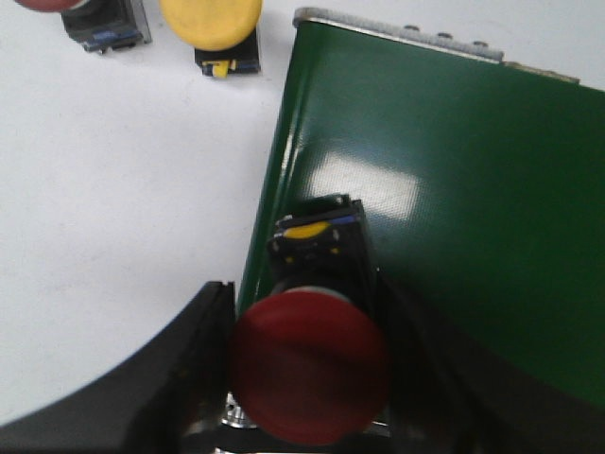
Compute the depth of the surface at (416, 21) in camera coordinates. [millimetres] Answer in JSON.

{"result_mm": 246}

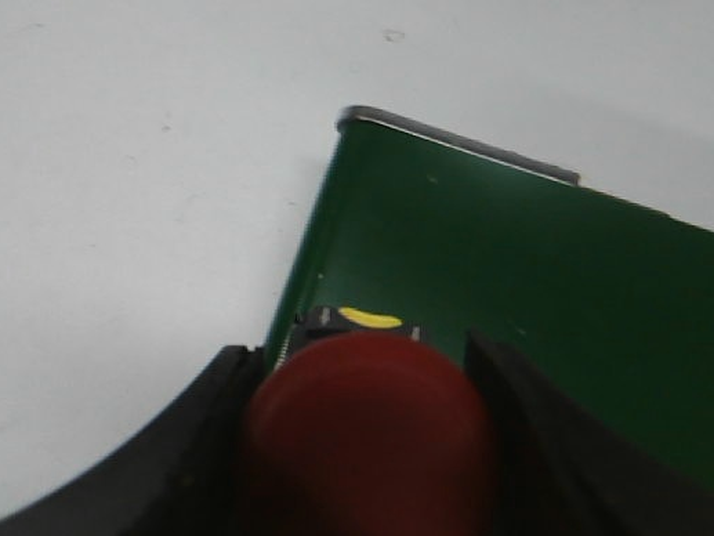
Compute the depth of the surface at (187, 362) in camera coordinates. [millimetres] Answer in JSON.

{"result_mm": 266}

